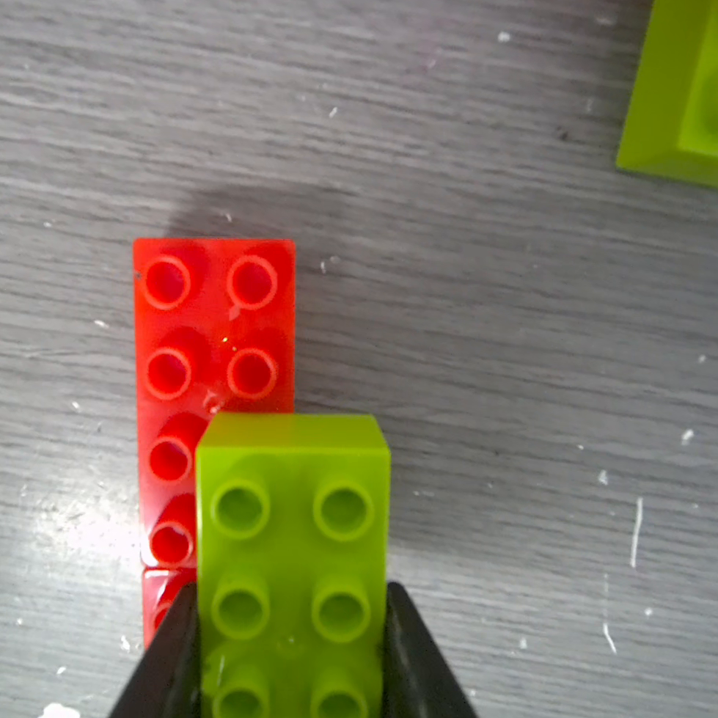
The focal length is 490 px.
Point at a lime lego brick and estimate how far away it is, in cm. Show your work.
Position in the image: (290, 475)
Edge pixels: (199, 587), (384, 587)
Size in the image = 384 - 199 = 185 px
Physical size ~ 2.9 cm
Depth = focal length * physical size / size in the image = 490 * 2.9 / 185 = 7.7 cm
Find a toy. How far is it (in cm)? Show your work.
Position in the image: (213, 286)
Edge pixels: (138, 403), (292, 403)
Size in the image = 292 - 138 = 154 px
Physical size ~ 3.0 cm
Depth = focal length * physical size / size in the image = 490 * 3.0 / 154 = 9.5 cm
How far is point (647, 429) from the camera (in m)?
0.116
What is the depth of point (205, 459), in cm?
7.7
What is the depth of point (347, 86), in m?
0.108
